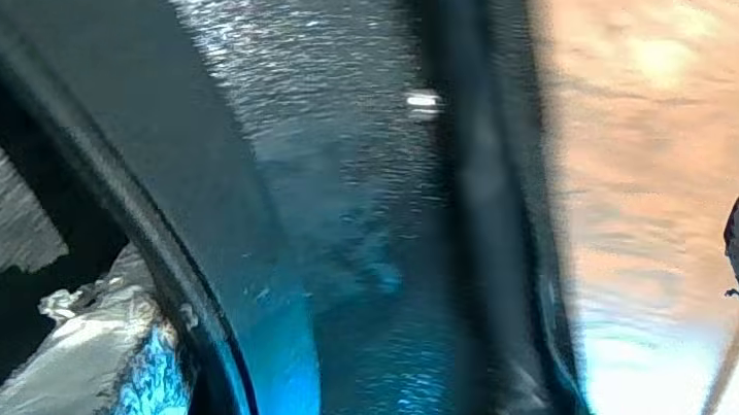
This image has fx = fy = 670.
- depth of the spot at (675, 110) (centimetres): 41.2
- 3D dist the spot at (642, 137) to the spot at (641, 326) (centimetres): 14.9
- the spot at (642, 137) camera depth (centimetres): 40.2
